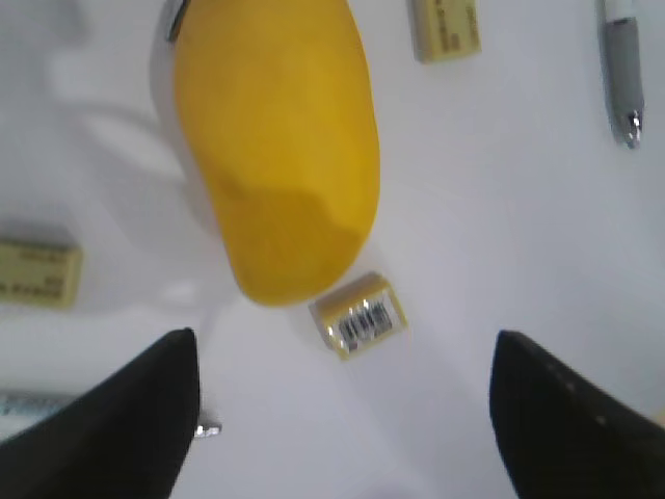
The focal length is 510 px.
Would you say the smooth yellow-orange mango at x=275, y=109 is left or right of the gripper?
left

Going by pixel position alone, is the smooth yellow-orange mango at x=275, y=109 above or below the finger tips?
above

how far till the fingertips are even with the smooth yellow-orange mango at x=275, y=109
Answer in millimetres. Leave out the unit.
53

